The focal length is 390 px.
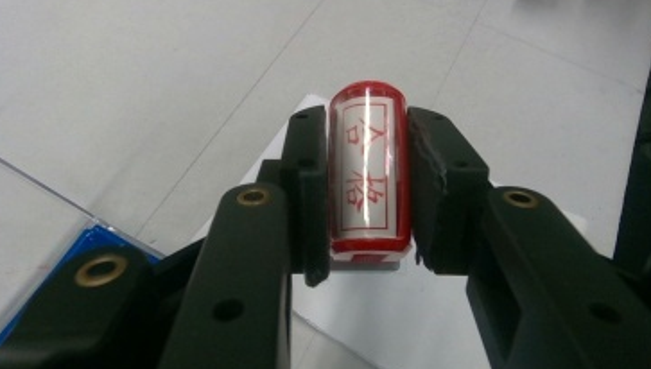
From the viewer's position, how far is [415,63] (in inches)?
8.81

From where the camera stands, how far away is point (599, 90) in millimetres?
221

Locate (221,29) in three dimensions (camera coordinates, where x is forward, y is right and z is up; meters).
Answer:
(0.230, -0.062, 0.092)

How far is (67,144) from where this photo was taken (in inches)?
7.70

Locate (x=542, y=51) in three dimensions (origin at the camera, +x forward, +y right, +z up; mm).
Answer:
(232, 134, 83)

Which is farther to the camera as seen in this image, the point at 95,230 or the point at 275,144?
the point at 275,144

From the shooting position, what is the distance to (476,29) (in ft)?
0.78

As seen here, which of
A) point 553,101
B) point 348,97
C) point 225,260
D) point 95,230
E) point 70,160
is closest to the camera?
point 225,260

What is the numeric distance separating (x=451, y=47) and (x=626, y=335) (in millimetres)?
212

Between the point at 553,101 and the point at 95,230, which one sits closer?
the point at 95,230

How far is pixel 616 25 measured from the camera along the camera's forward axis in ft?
0.81

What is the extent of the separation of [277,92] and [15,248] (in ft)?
0.46

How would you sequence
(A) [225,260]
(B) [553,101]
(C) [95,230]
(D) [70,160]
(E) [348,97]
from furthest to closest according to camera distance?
(B) [553,101] > (D) [70,160] > (C) [95,230] > (E) [348,97] > (A) [225,260]

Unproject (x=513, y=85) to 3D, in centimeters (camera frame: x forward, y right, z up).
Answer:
(22.0, 10.9, 5.8)

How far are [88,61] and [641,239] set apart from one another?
37.3 centimetres

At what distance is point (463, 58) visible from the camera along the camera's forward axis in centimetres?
22.7

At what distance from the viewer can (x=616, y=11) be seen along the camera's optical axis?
0.823 feet

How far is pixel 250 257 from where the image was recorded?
64 mm

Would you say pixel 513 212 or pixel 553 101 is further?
pixel 553 101

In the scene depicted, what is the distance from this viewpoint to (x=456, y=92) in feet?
0.71

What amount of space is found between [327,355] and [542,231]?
0.12 m

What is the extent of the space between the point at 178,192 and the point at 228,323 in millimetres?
146

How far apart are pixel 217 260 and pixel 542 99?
217 millimetres
